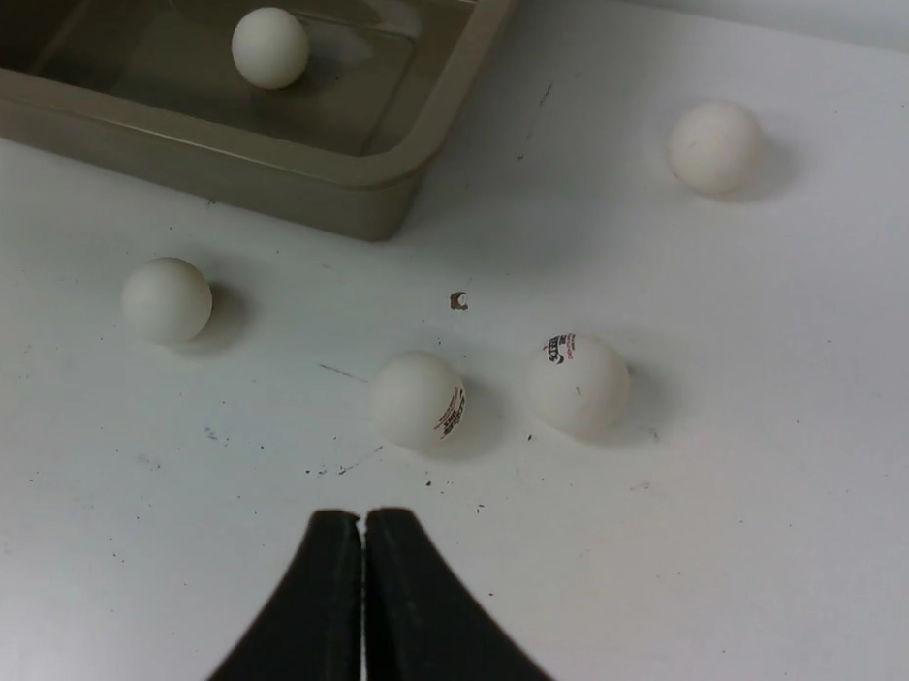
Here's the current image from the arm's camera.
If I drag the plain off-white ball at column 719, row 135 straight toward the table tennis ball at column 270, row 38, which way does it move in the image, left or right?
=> left
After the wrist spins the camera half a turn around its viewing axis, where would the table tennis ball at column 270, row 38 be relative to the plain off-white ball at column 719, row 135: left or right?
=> right
